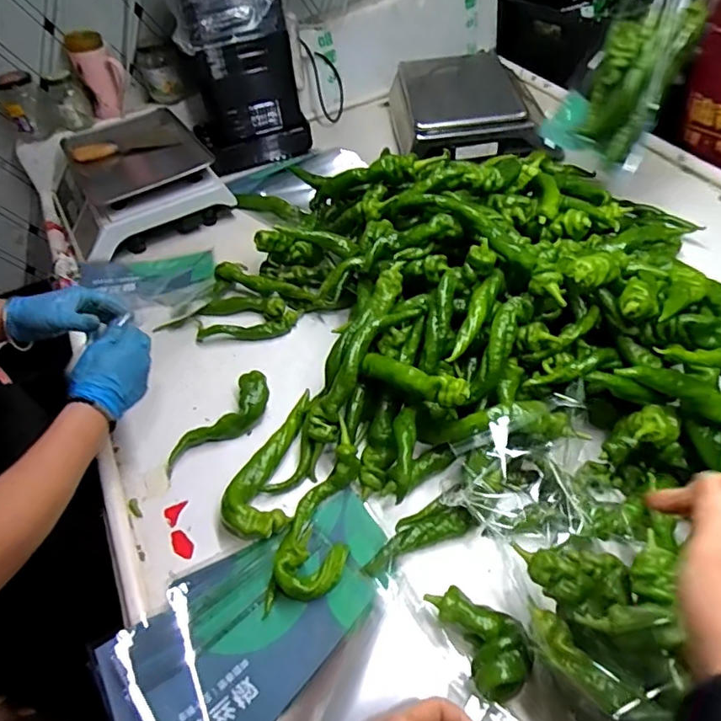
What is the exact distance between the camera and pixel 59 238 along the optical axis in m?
1.087

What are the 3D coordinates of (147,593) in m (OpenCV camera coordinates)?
(-0.236, 0.259, 0.610)

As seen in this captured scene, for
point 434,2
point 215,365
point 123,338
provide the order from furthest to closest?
point 434,2 > point 215,365 > point 123,338

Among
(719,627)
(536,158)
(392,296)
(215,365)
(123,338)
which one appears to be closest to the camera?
(719,627)

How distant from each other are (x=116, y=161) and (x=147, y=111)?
13.6 centimetres

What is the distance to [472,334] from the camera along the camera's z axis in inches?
25.29

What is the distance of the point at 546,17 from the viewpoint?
60.55 inches

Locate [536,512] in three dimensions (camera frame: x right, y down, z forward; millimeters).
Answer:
(182, 157, 568)

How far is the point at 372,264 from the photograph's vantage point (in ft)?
2.517

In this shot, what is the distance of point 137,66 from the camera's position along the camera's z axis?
1177mm

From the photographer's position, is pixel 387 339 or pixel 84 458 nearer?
pixel 84 458

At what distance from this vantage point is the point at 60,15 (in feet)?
3.585

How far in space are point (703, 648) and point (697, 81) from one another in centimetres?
110.3

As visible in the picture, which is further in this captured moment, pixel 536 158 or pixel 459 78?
pixel 459 78

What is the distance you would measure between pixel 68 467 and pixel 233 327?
0.376 m

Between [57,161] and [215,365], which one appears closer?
[215,365]

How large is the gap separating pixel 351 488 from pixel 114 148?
0.913 m

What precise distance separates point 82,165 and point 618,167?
0.993 metres

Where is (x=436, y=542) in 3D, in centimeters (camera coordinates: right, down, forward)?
(8.7, 20.7, 62.5)

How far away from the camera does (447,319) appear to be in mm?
668

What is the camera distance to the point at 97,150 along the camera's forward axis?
1.103m

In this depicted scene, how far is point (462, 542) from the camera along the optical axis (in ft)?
2.083

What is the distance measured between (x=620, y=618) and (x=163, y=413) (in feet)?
2.055
